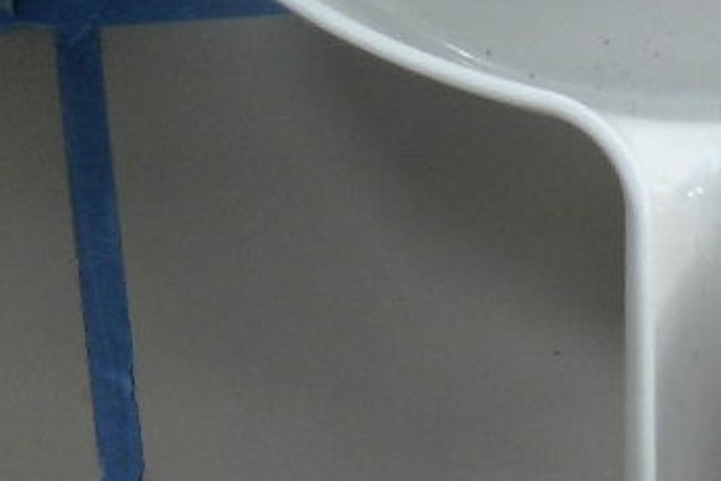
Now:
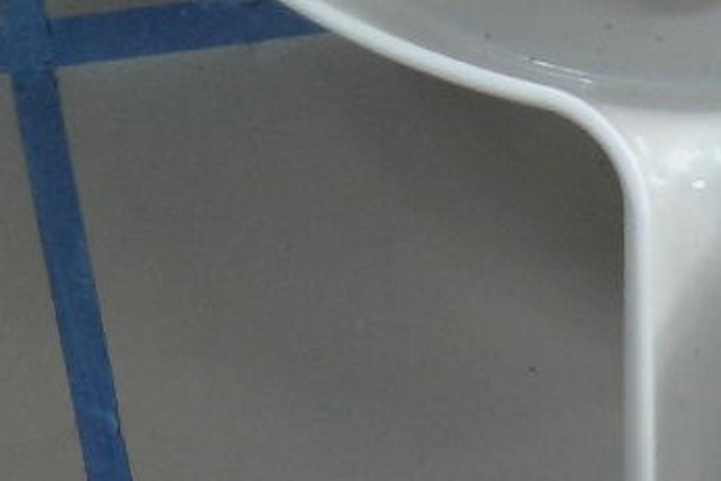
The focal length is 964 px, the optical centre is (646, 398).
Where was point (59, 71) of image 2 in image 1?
[103, 30]
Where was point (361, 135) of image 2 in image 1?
[401, 110]
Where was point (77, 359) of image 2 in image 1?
[97, 319]
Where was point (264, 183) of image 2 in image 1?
[300, 152]
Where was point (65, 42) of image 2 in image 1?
[112, 3]
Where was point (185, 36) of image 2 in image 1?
[232, 3]
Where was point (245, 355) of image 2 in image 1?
[268, 324]
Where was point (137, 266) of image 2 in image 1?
[166, 228]
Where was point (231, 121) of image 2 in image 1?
[271, 89]
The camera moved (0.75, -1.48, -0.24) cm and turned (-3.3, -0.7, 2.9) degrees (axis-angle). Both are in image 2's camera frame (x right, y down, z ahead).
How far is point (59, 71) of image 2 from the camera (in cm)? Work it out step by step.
Same point in image 1: (103, 30)
Lens distortion: small
With the camera's turn undone = (103, 30) rotated by (3.3, 0.7, -2.9) degrees = (86, -4)
Parallax in y = -4 - 71 = -75 px
Pixels from centre = -4 - 398 = -402 px
Depth = (focal length * move down - pixels from centre * move ahead) / parallax = (964 * (-1.48) - (-402) * (-0.24)) / (-75) = (-1426.72 - 96.48) / (-75) = -1523.2 / (-75) = 20.3 cm
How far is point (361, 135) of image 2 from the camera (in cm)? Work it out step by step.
Same point in image 1: (401, 110)
Lens distortion: small
With the camera's turn undone = (401, 110) rotated by (3.3, 0.7, -2.9) degrees = (393, 62)
Parallax in y = 62 - 135 = -73 px
Pixels from centre = 62 - 398 = -336 px
Depth = (focal length * move down - pixels from centre * move ahead) / parallax = (964 * (-1.48) - (-336) * (-0.24)) / (-73) = (-1426.72 - 80.64) / (-73) = -1507.36 / (-73) = 20.6 cm
